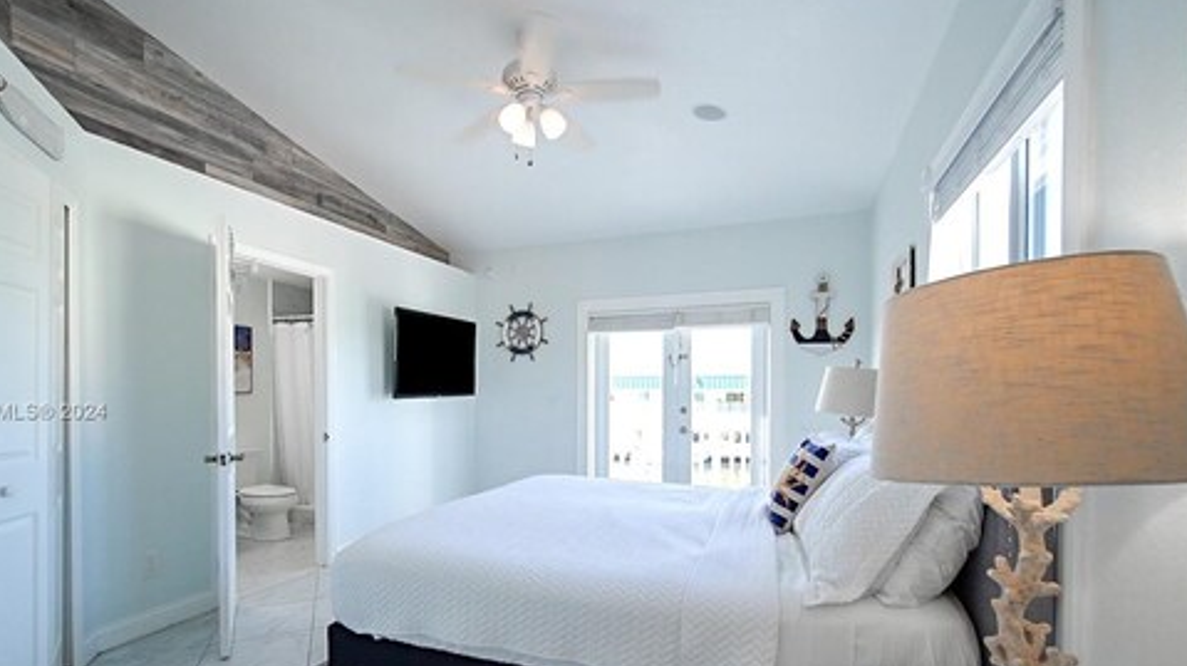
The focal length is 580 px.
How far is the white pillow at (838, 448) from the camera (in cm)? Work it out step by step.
Edge pixels: (807, 439), (871, 444)
Actual size ~ 24.8 cm
Size in pixels = sqrt((871 - 807)**2 + (444 - 439)**2) = 64 px
Depth = focal length * actual size / size in pixels = 580 * 24.8 / 64 = 224.8 cm
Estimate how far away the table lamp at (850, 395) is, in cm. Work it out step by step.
Edge pixels: (851, 364), (851, 437)
Actual size ~ 32.4 cm
Size in pixels = 437 - 364 = 73 px
Depth = focal length * actual size / size in pixels = 580 * 32.4 / 73 = 257.4 cm
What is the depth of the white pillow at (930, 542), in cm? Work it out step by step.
Edge pixels: (976, 487), (896, 607)
Actual size ~ 35.9 cm
Size in pixels = sqrt((976 - 896)**2 + (607 - 487)**2) = 144 px
Depth = focal length * actual size / size in pixels = 580 * 35.9 / 144 = 144.6 cm
